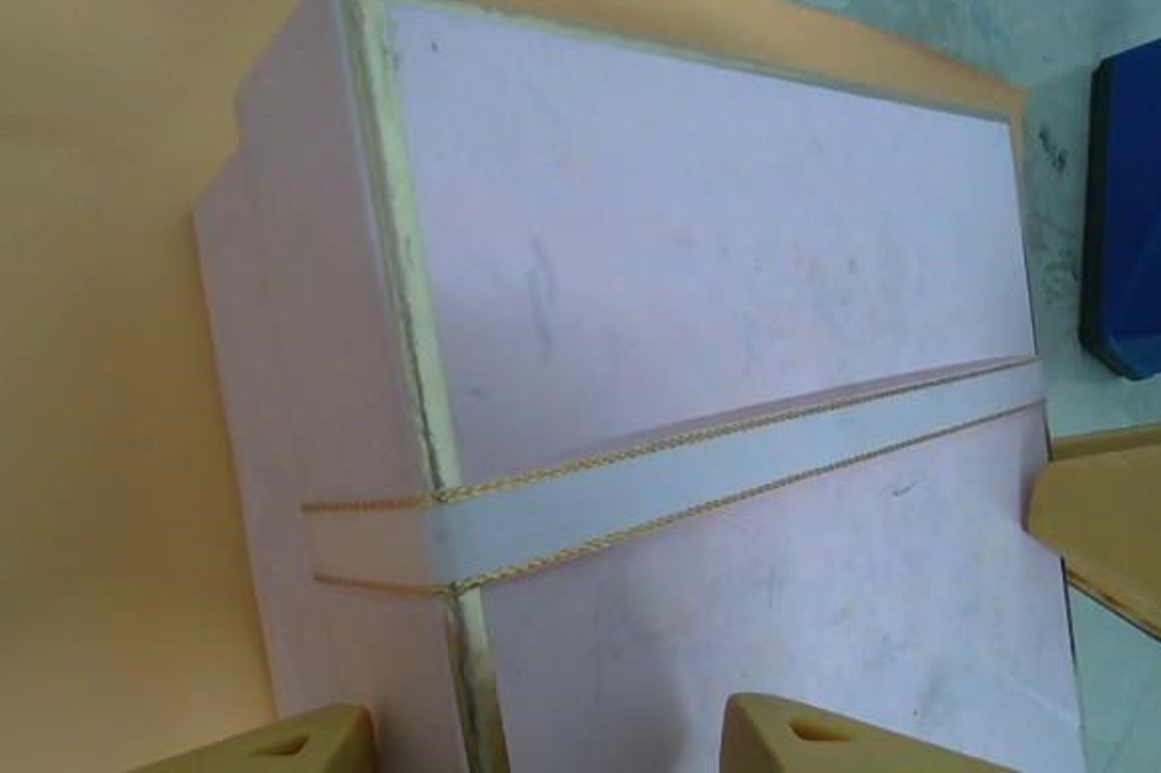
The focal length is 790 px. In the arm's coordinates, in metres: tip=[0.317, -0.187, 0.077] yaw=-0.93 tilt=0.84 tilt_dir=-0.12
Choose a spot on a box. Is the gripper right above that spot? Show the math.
Box: at (706, 272)
Going straight down, the gripper lands at: (542, 732)
Error right in the picture ≈ 0.015 m
Error up in the picture ≈ 0.056 m
Picture right, in the arm's axes = (cos(yaw), sin(yaw)) = (cos(-0.93), sin(-0.93)) = (0.598, -0.802)
Picture up, in the arm's axes = (-sin(yaw), cos(yaw)) = (0.802, 0.598)
Move = error right × picture right + error up × picture up = 0.015 × (0.598, -0.802) + 0.056 × (0.802, 0.598) = (0.054, 0.021) m
New position = tip + move = (0.317, -0.187) + (0.054, 0.021) = (0.371, -0.166) m
Length of the move = √(0.054² + 0.021²) = 0.058 m
Lined up (within 0.02 m)? 0.058 ≥ 0.02, so no
